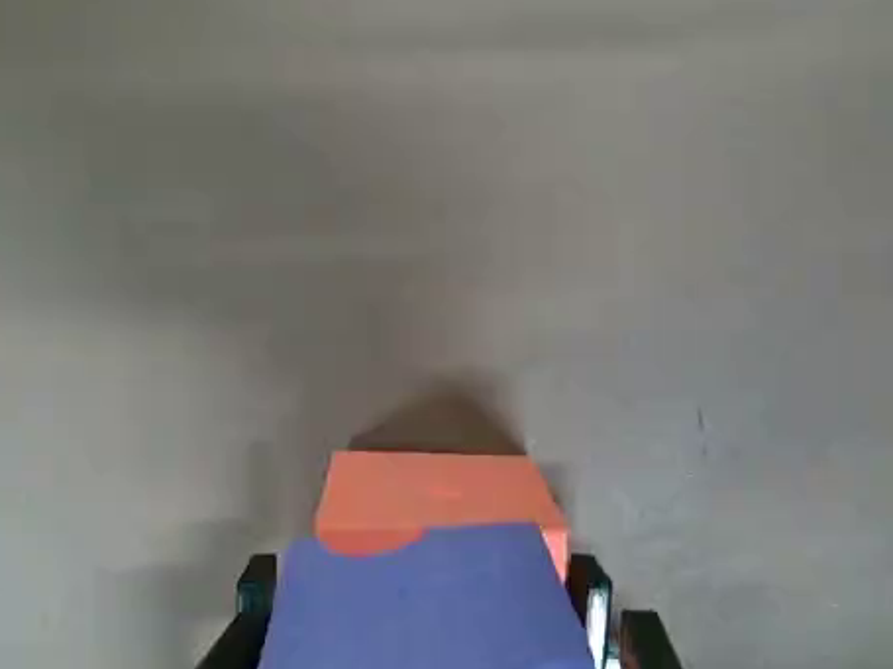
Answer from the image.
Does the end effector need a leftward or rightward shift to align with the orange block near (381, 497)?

left

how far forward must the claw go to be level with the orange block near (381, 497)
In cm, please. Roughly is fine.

3 cm

